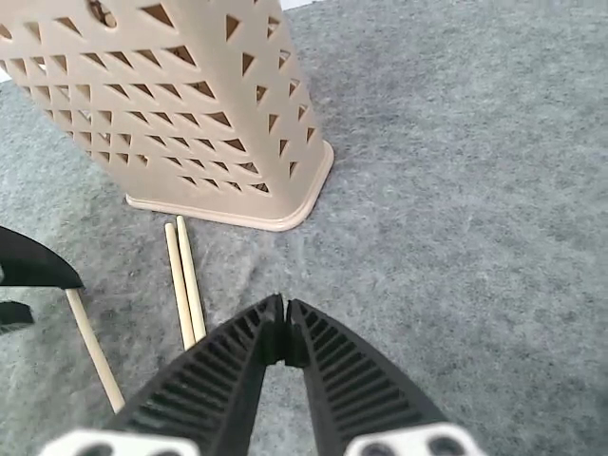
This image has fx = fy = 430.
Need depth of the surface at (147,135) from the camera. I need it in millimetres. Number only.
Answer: 212
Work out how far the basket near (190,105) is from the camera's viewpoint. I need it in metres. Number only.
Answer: 0.180
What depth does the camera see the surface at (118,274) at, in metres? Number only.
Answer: 0.254
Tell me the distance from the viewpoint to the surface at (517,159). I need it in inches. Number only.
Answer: 8.9
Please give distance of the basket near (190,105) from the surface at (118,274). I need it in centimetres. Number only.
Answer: 12.6
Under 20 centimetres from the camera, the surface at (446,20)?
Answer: No
